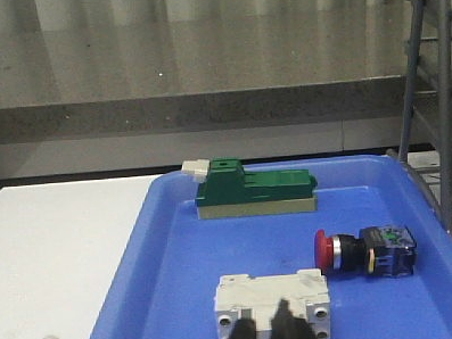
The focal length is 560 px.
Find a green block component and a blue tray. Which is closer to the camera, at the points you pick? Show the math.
Green block component: pixel (238, 192), depth ≈ 54.8 cm
Blue tray: pixel (429, 319), depth ≈ 39.4 cm
Compare the depths: 39.4 < 54.8
Closer to the camera: blue tray
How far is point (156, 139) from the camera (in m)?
0.66
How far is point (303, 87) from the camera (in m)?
0.64
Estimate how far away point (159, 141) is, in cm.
66.5
